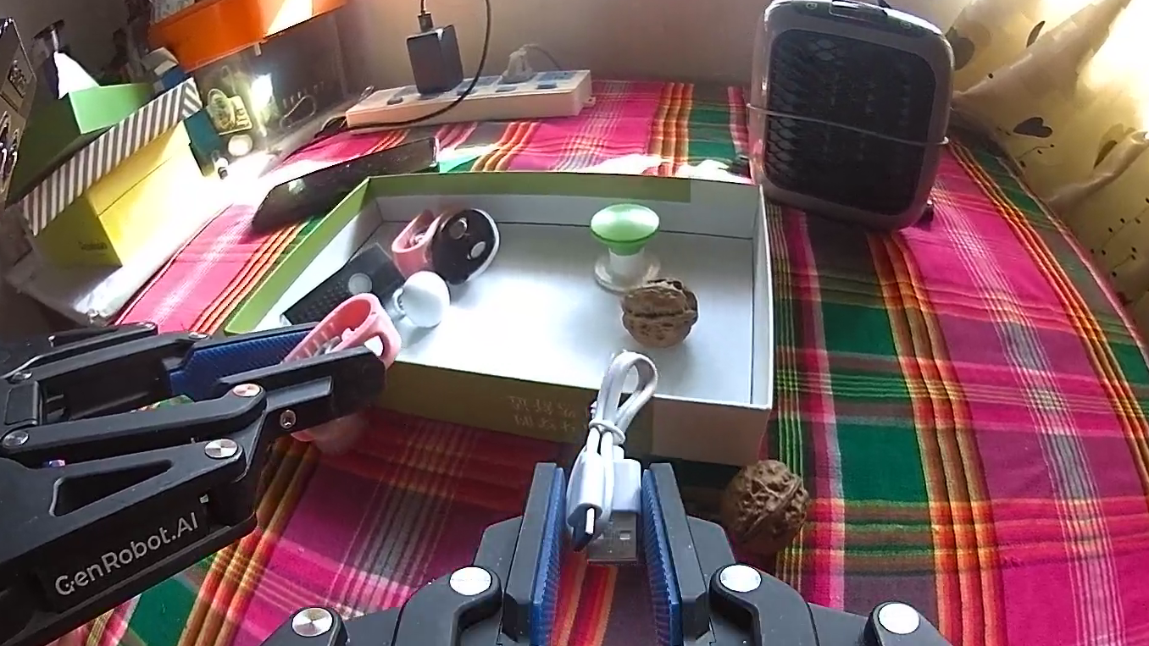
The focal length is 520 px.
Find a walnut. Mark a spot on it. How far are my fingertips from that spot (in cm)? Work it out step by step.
Where the fingertips would meet: at (600, 492), depth ≈ 12.9 cm
Walnut: at (659, 310), depth ≈ 20.7 cm
Forward = object depth - fingertip depth = 20.7 - 12.9 = 7.8 cm
Right of the fingertips ≈ 2.4 cm
Down from the fingertips ≈ -5.2 cm
Straight-line distance = √(forward² + right² + down²) = √(7.8² + 2.4² + (-5.2)²) = 9.7 cm
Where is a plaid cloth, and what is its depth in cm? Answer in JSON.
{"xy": [989, 444], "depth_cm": 17.2}
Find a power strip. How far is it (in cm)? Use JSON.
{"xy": [551, 91], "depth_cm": 42.0}
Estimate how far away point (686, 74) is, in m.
0.511
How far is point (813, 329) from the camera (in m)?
0.227
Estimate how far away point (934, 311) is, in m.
0.229
